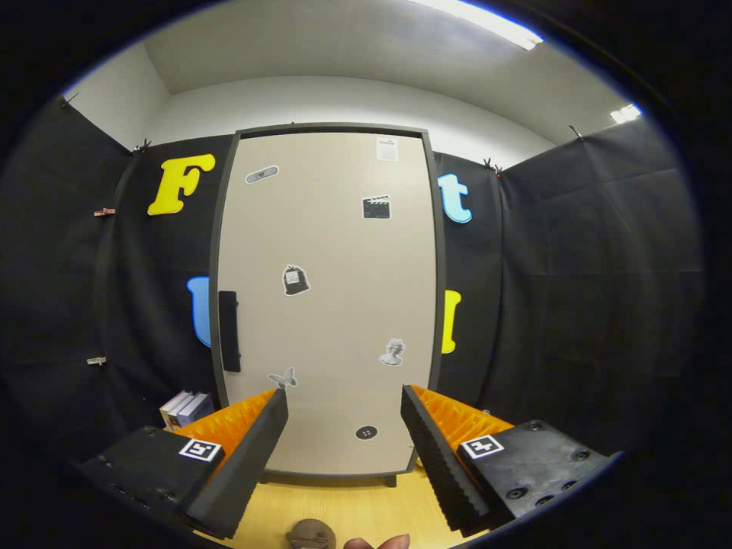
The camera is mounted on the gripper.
how far is it the shoe cabinet at column 327, row 301 to the dark handle at column 229, row 331
Measure in cm.
Answer: 17.8
The spot at column 394, row 394 is how far from the camera? Measure in cm.
Answer: 38.9
distance from camera to the shoe cabinet at column 327, row 301? Measure in cm.
Answer: 38.7
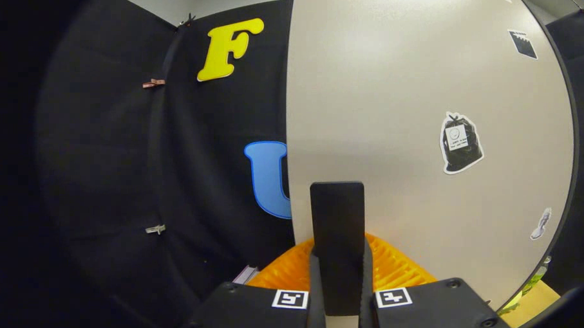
how far is it the spot at column 192, row 83 to the beige shoe cabinet door at column 414, row 100
Measure in cm.
Answer: 92.5
The beige shoe cabinet door at column 414, row 100 is how far from the camera? Measure in cm.
Answer: 15.7
distance from camera to the spot at column 498, row 105? Measure in cm.
Answer: 13.1
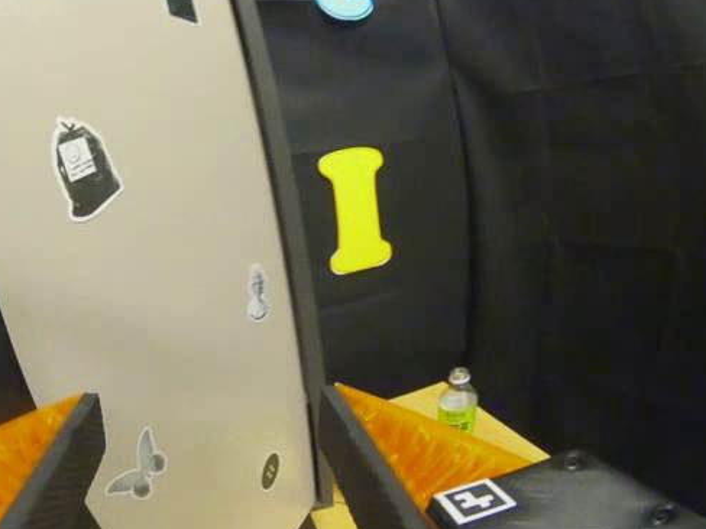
how far is it the green label at column 457, row 399 to the spot at column 550, row 52
Measure in cm.
Answer: 78.7
The spot at column 411, row 217 is how far from the camera? Measure in cm.
Answer: 110.6
distance from camera to the green label at column 457, row 399? Measure in cm.
Answer: 65.1
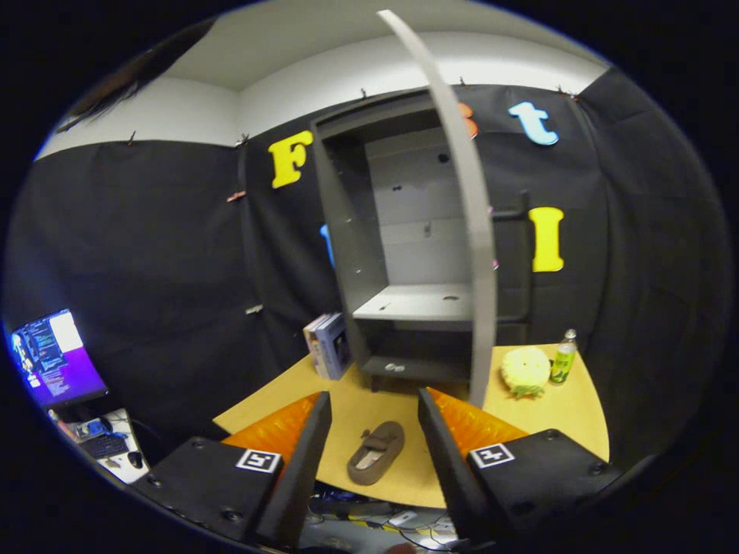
how far is it the spot at column 412, row 341 to the spot at column 533, row 127
Measure in cm.
Answer: 112.2
The spot at column 433, row 277 is how far from the camera? Measure in cm.
Answer: 84.6
distance from camera to the spot at column 406, row 358? Measure in cm.
Answer: 74.0
